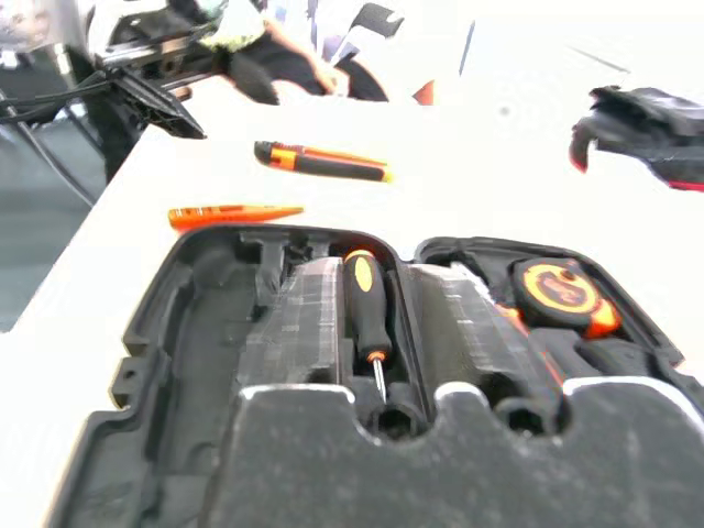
(1) Estimate how far from the lens point <580, 210> is. A rough figure will do.
Solution: 42 centimeters.
(2) Point <212, 187> and point <572, 278>: which one is nearer to the camera?
Solution: Point <572, 278>.
(3) Tell me how far into the scene point <175, 221> sits, measured from the camera. A rough figure will do.
Solution: 31 centimeters.
(4) Which is nearer to us in this shot, point <644, 242> or point <158, 278>?
Solution: Point <158, 278>.
(5) What depth would a depth sensor at the camera report for point <117, 327>? A rough figure will do.
Solution: 24 centimeters.
